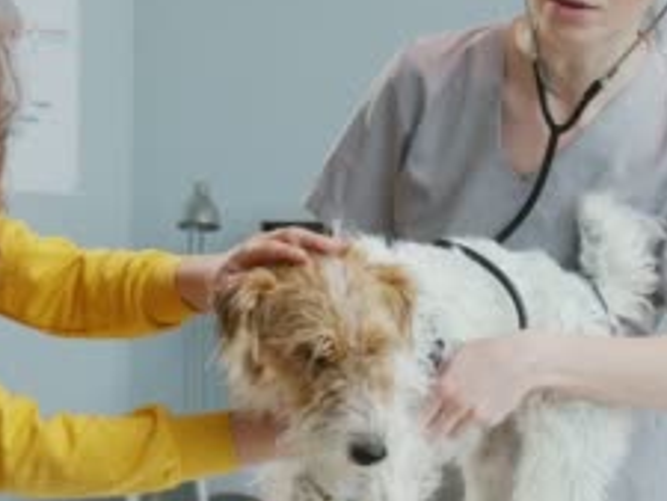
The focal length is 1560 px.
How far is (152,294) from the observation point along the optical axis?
182 cm

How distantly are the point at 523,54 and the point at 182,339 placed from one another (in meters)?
2.51

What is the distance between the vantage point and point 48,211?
3.90 meters

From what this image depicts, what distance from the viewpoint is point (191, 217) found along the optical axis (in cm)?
394

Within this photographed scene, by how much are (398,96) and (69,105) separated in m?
2.24

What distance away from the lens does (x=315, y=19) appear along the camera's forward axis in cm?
405

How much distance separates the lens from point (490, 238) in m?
1.76

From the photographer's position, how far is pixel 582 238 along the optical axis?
5.59 ft

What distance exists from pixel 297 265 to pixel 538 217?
13.8 inches

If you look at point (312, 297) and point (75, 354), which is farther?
point (75, 354)

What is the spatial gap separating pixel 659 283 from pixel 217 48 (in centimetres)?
257

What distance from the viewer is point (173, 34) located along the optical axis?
4.16 meters

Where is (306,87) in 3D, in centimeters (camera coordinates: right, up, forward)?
(-7, 43, 407)

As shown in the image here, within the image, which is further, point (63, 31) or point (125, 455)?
point (63, 31)

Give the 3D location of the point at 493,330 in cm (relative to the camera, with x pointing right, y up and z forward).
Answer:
(16, -8, 160)

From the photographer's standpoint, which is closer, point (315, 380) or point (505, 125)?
point (315, 380)

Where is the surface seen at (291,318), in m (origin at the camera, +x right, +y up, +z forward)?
(-0.04, -0.06, 1.48)

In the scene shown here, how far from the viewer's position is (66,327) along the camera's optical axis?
187cm

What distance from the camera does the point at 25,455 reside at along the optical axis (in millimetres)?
1506

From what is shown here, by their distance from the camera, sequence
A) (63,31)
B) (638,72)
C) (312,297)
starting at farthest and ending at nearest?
1. (63,31)
2. (638,72)
3. (312,297)

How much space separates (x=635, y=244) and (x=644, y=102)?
6.6 inches

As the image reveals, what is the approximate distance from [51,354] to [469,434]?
2.48 meters

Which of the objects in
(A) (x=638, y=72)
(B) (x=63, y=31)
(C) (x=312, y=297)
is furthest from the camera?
(B) (x=63, y=31)
